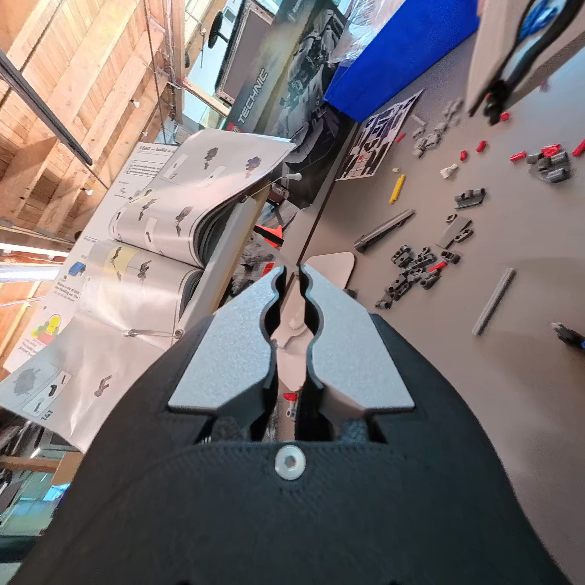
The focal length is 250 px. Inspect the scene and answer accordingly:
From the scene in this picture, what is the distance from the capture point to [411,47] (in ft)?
1.283

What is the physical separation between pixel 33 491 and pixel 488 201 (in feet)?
25.624

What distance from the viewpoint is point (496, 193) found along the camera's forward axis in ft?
0.727

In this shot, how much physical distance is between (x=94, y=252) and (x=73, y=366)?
159mm

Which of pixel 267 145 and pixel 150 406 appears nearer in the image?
pixel 150 406

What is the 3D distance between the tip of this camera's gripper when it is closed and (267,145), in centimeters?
30.4

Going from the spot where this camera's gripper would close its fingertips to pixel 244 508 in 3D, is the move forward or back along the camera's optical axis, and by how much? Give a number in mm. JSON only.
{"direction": "back", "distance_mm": 108}

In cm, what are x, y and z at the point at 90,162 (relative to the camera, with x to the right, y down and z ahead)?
(-339.0, -217.7, 412.2)

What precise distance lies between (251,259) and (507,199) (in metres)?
4.397

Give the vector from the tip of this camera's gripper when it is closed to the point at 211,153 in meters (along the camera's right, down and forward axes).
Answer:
(-0.130, -0.208, 0.243)

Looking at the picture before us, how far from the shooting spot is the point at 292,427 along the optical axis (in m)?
0.326

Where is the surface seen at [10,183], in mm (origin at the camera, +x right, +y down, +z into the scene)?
(-3784, -1467, 3297)

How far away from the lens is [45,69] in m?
3.134

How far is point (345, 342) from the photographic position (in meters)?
0.082

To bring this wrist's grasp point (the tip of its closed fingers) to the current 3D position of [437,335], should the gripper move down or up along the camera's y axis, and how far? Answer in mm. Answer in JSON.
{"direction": "down", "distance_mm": 53}

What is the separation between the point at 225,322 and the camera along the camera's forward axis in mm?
91

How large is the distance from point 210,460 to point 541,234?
9.77 inches

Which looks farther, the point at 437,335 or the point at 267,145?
the point at 267,145

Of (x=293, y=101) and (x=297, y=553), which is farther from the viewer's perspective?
(x=293, y=101)

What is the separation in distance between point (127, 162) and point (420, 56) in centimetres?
53.5

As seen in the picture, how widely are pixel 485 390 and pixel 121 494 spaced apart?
0.207 metres

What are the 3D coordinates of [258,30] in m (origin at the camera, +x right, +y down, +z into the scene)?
(-0.100, -0.769, 0.721)

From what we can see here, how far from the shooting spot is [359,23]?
1.563 feet

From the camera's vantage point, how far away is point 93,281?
0.353 metres

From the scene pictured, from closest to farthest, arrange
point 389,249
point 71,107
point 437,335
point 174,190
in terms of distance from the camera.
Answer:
point 437,335 < point 389,249 < point 174,190 < point 71,107

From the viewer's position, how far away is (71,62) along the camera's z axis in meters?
3.452

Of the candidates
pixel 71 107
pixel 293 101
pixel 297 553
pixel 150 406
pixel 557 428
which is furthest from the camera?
pixel 71 107
